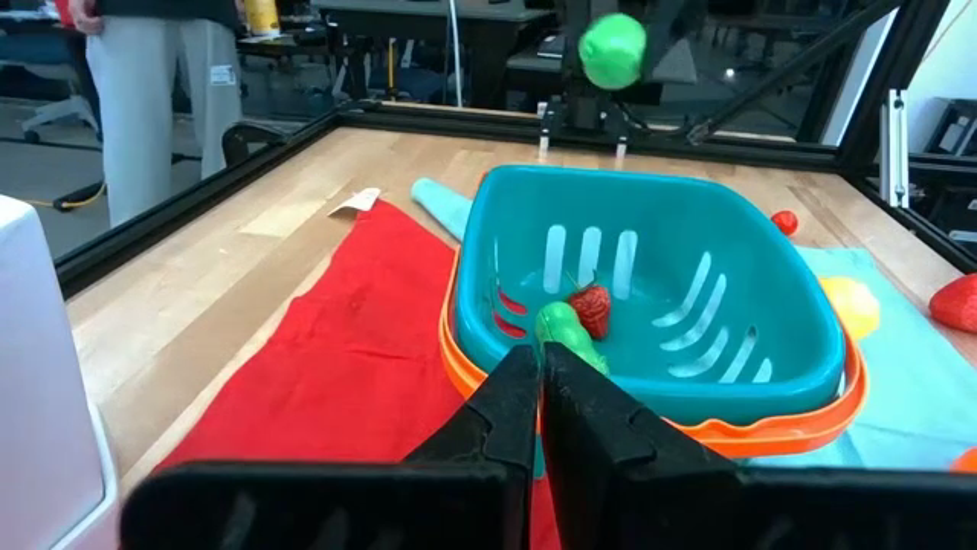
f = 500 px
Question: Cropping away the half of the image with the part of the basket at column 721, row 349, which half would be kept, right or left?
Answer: left

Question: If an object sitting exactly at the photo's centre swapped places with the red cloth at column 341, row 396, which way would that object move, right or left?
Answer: left

